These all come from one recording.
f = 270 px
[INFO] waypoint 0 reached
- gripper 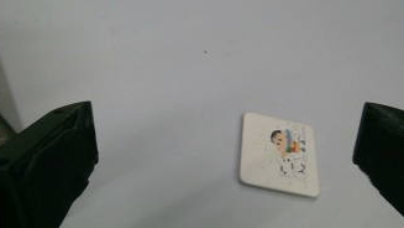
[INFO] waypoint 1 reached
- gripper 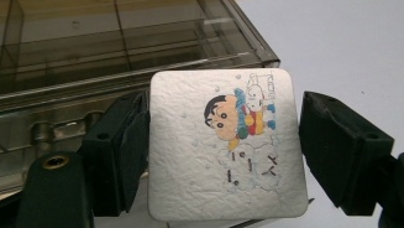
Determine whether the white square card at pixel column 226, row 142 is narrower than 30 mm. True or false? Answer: False
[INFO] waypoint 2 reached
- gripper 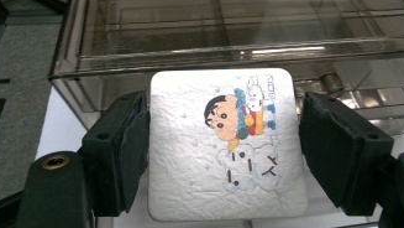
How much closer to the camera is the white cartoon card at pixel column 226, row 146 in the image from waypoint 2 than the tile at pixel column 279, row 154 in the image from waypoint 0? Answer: 98 mm
